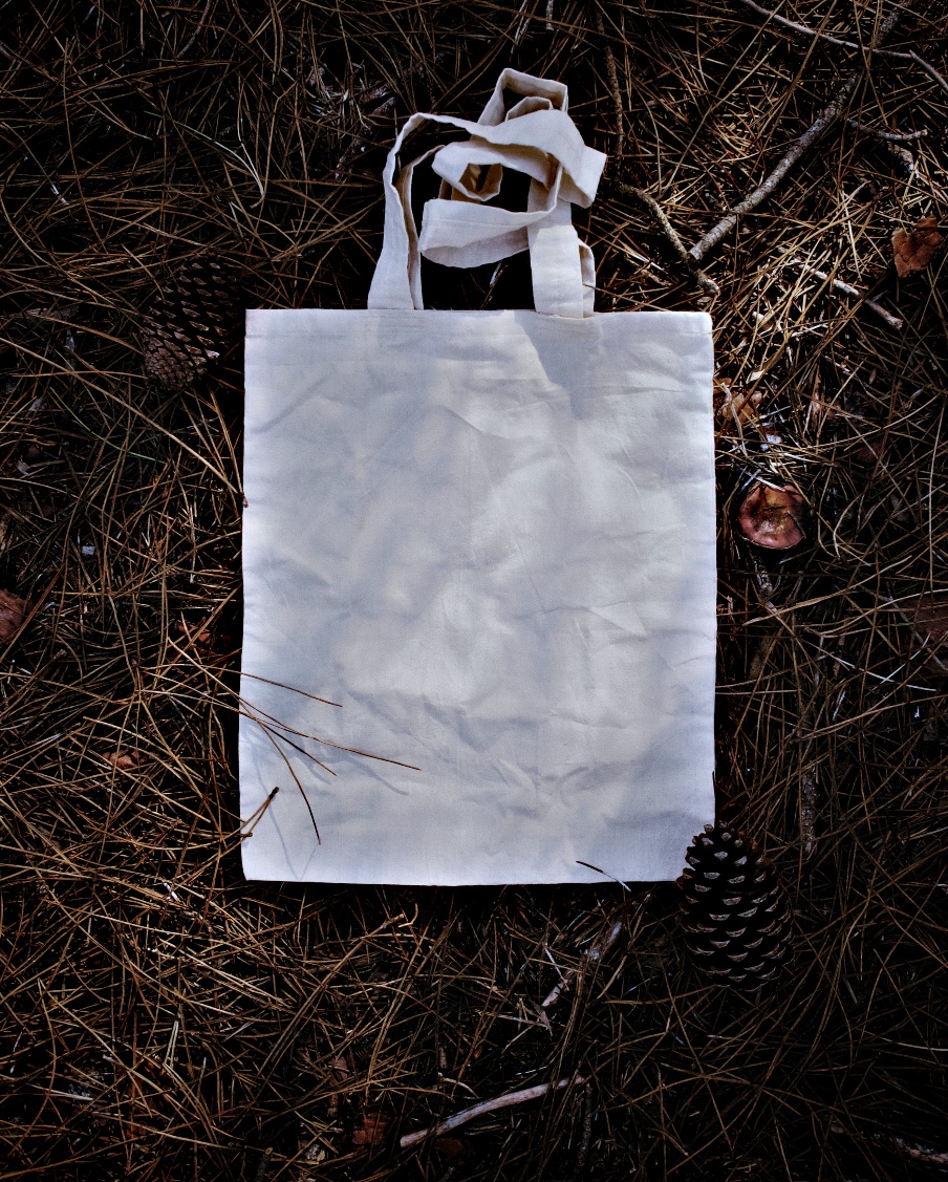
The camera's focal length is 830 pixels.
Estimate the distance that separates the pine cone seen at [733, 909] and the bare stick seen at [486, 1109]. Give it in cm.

24.0 centimetres.

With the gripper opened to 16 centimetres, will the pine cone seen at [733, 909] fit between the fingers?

Yes.

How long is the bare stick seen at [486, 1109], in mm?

144 millimetres.

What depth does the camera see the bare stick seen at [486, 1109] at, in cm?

61.8 centimetres.

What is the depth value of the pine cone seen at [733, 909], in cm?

58.0 centimetres.

